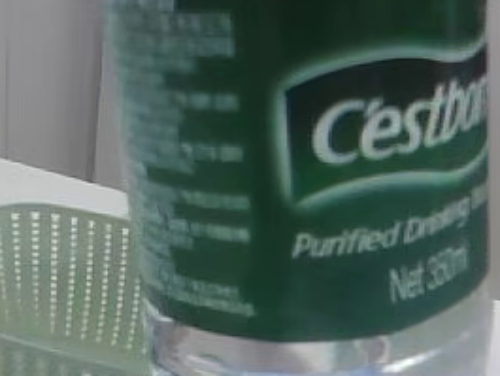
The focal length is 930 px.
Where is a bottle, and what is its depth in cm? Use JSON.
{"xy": [299, 167], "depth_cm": 12.0}
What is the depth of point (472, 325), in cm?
14.7
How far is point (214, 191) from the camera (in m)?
0.124
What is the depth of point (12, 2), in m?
1.538
